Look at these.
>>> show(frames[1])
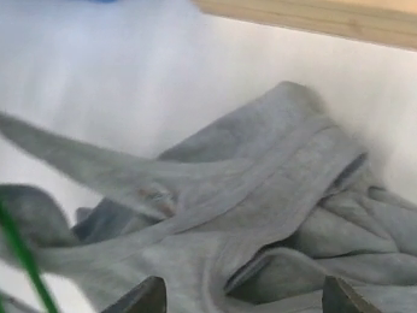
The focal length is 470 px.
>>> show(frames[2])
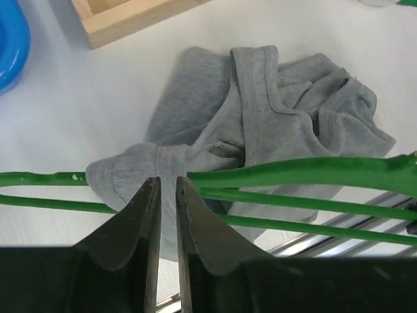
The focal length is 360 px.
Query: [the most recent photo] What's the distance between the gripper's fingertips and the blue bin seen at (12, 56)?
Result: 7 in
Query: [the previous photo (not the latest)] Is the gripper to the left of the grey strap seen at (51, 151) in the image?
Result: no
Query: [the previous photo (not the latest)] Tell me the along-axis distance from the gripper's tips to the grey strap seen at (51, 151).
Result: 6 in
